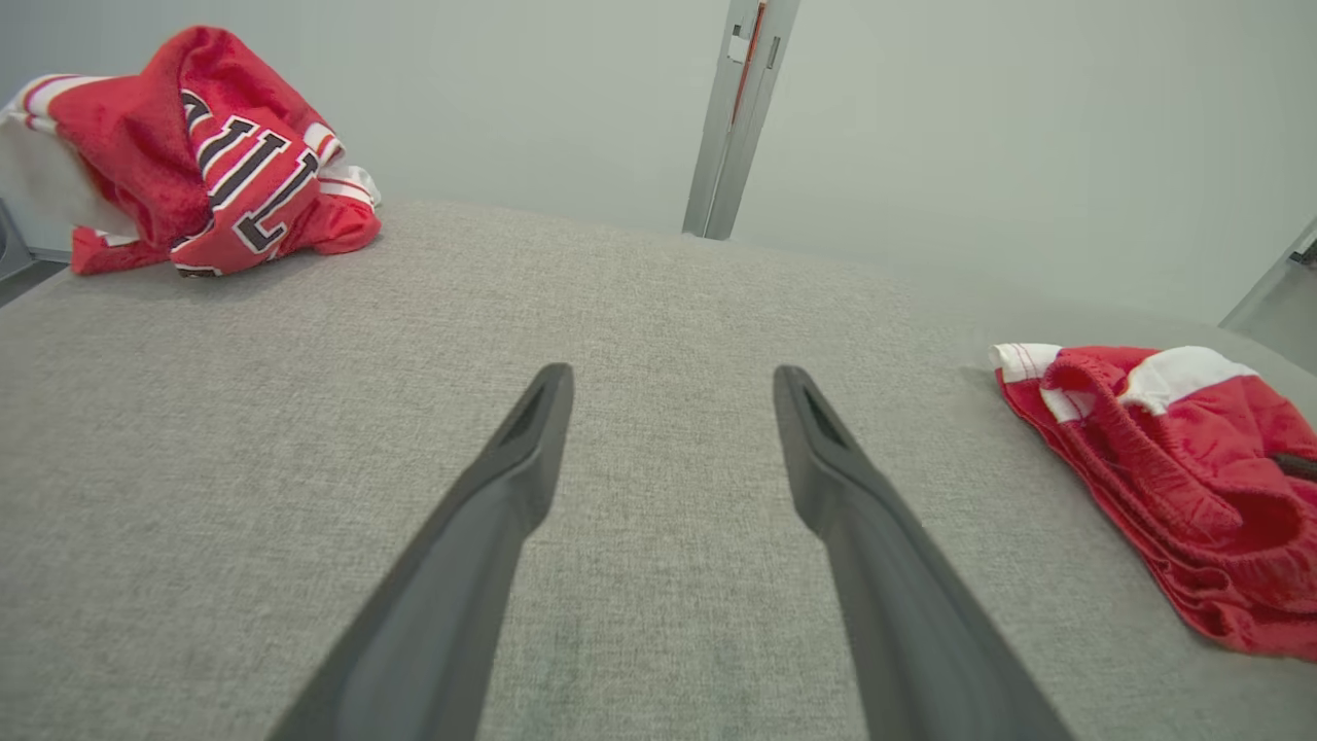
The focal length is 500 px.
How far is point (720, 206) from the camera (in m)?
0.706
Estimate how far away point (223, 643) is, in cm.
13.2
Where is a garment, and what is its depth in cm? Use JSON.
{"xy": [1163, 464], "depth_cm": 20.7}
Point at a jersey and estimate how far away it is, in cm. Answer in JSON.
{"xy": [207, 154], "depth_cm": 22.4}
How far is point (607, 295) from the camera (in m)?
0.296
